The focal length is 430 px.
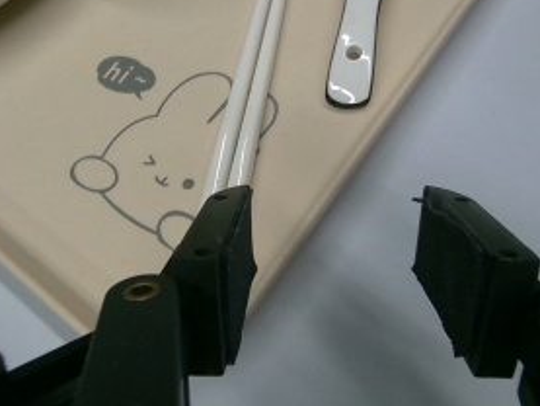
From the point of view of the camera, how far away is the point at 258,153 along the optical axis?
6.23 inches

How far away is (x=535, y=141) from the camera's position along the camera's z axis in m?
0.145

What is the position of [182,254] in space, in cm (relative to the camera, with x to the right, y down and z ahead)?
(-1.5, 0.9, 7.6)

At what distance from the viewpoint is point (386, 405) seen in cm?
11.6

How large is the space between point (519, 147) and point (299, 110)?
0.082 m

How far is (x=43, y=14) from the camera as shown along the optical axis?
8.75 inches

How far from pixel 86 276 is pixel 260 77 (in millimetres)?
99

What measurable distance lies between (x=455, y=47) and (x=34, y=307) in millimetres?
186

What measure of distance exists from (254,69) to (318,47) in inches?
1.16

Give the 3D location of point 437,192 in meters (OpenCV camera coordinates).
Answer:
(0.039, -0.003, 0.097)

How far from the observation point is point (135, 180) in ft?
0.535

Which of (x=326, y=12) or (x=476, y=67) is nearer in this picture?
(x=476, y=67)

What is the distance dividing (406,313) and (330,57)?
4.24 inches

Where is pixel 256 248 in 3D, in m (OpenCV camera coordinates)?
(-0.004, 0.015, 0.141)

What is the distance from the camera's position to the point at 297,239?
0.138 m

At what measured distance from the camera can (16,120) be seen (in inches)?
7.49

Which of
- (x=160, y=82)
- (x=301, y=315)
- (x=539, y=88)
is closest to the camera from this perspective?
(x=301, y=315)

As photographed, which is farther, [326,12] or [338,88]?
[326,12]

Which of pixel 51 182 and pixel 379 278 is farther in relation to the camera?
pixel 51 182

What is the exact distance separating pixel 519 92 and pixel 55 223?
0.593 feet

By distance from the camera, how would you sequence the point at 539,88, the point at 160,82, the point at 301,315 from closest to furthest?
the point at 301,315 → the point at 539,88 → the point at 160,82

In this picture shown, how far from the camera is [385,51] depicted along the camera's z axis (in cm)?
17.2

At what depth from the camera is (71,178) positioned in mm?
169
